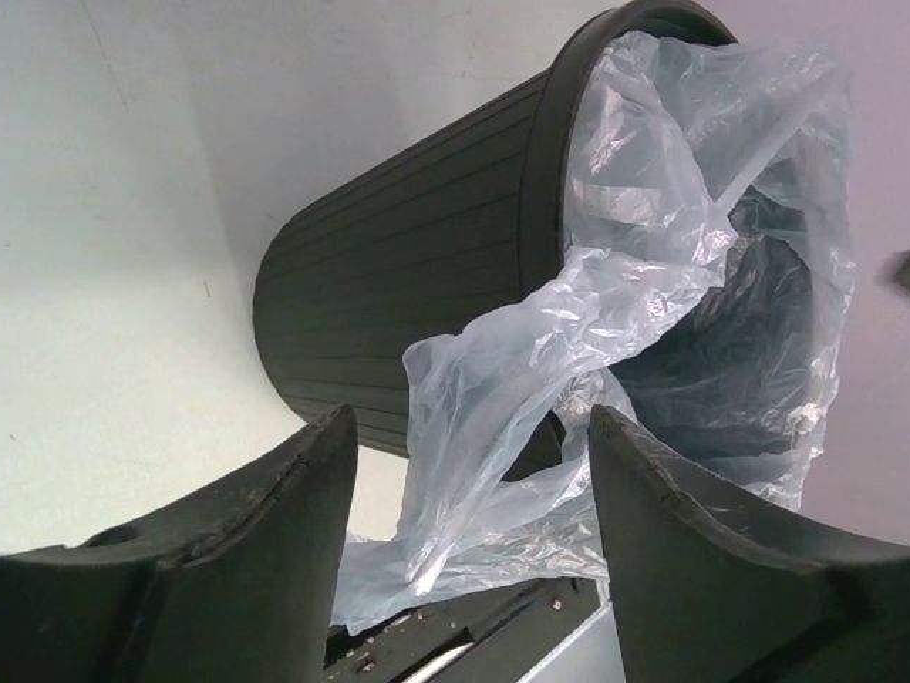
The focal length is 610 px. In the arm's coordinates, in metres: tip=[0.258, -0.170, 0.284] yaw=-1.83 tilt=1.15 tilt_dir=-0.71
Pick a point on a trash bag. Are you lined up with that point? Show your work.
Trash bag: pixel (653, 241)
Where the gripper would land, going straight down: (423, 415)
Error right in the picture ≈ 0.075 m
Error up in the picture ≈ 0.055 m
Picture right, in the arm's axes = (cos(yaw), sin(yaw)) = (cos(-1.83), sin(-1.83)) = (-0.256, -0.967)
Picture up, in the arm's axes = (-sin(yaw), cos(yaw)) = (0.967, -0.256)
Move = error right × picture right + error up × picture up = 0.075 × (-0.256, -0.967) + 0.055 × (0.967, -0.256) = (0.034, -0.087) m
Target = tip + move = (0.258, -0.170) + (0.034, -0.087) = (0.292, -0.257) m
Distance to move = √(0.034² + (-0.087)²) = 0.093 m
Lined up (within 0.02 m)? 0.093 ≥ 0.02, so no
